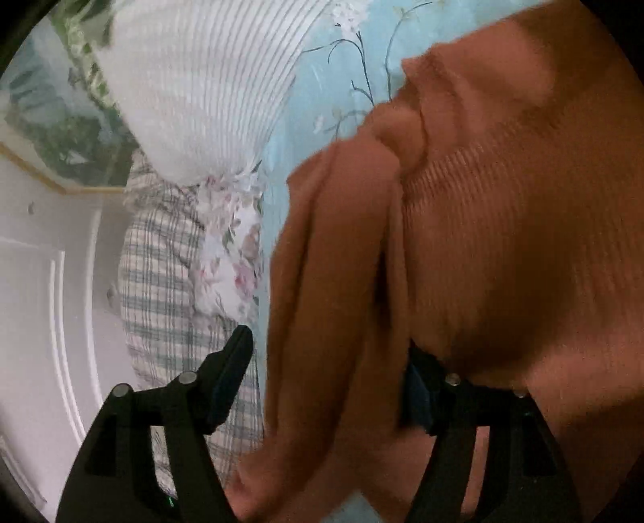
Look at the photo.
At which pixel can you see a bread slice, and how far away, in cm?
no bread slice visible
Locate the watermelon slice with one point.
no watermelon slice in view
Locate the plaid cloth with one point.
(160, 281)
